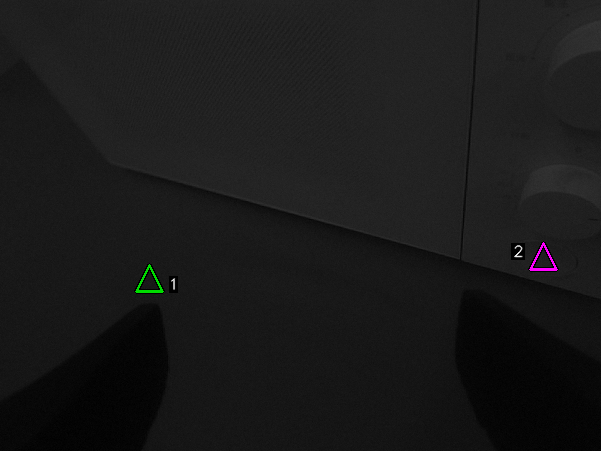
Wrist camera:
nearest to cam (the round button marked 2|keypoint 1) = round button marked 2
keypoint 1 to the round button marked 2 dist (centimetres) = 28.7
